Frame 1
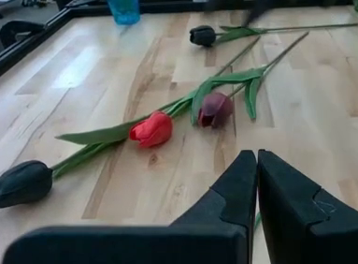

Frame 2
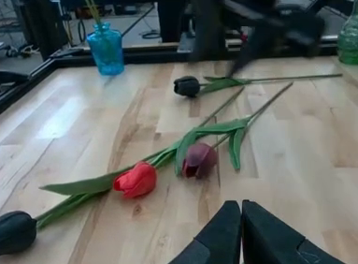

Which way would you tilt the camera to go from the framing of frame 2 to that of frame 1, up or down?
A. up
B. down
B
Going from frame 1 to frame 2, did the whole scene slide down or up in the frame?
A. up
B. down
B
